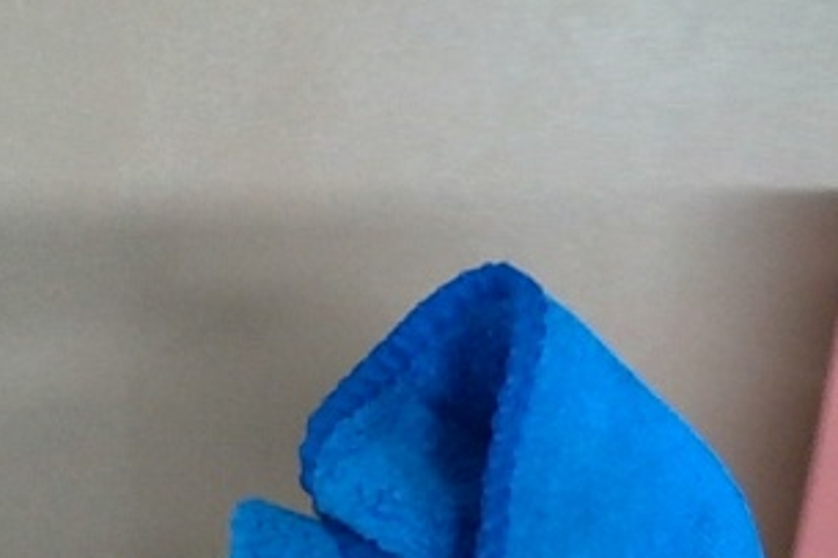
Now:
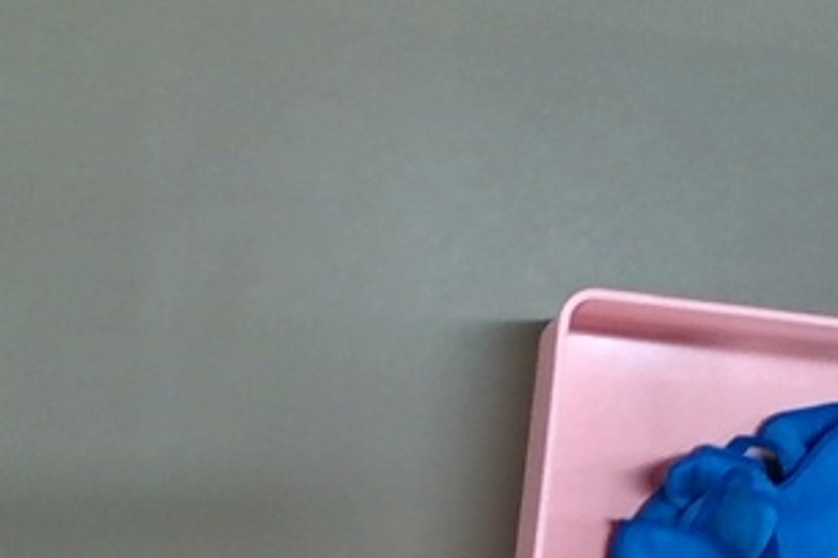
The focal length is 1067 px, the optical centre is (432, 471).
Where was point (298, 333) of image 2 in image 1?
[397, 237]
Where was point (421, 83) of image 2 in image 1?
out of view
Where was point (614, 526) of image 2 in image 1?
out of view
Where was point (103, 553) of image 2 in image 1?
out of view
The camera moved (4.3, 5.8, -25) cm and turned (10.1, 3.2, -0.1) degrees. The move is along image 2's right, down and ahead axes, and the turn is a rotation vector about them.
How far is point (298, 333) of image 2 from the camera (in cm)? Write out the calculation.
In image 1: (397, 237)
Lens distortion: small
With the camera's turn undone = (397, 237) rotated by (-10.1, -3.2, 0.1) degrees = (339, 428)
Parallax in y = 428 - 333 = 95 px
Pixels from centre = 428 - 471 = -43 px
Depth = (focal length * move down - pixels from centre * move ahead) / parallax = (1067 * 5.8 - (-43) * (-25)) / 95 = (6188.6 - 1075) / 95 = 5113.6 / 95 = 53.8 cm
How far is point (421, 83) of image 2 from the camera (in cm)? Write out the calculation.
In image 1: out of view, so can't triangulate
Depth by eye ~ 53.4 cm
